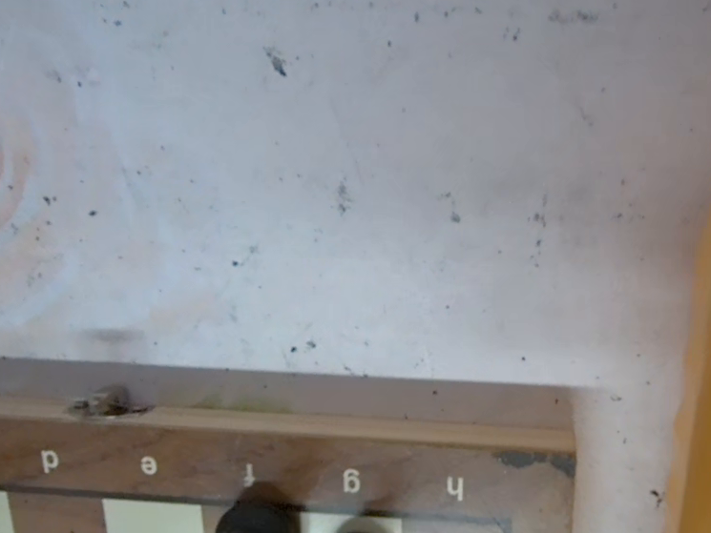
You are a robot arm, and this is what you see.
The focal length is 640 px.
Input: Point x=240, y=105 — depth in meters? No need to be exact.
Output: That's 0.17 m.
Input: How far off is point x=613, y=284 from point x=182, y=59 in meters? No need to be exact.
Output: Best guess: 0.11 m.
Input: How far off is point x=303, y=87 from whoever took this picture in meters? No need to be exact.
Output: It's about 0.16 m away.
Input: What's the z-distance of point x=690, y=88 from the camera in meters? No need to be exact.
Output: 0.14 m from the camera.
Input: Let me know the depth of point x=182, y=59. Measure in meters. No need to be exact.
Output: The camera is 0.17 m from point x=182, y=59.
Input: how far between point x=129, y=340 and point x=690, y=88
Measure in meters. No need to be exact.
Output: Estimated: 0.15 m.
Input: What's the depth of point x=613, y=284 in this frame in meters? No need to be exact.
Output: I'd say 0.15 m.
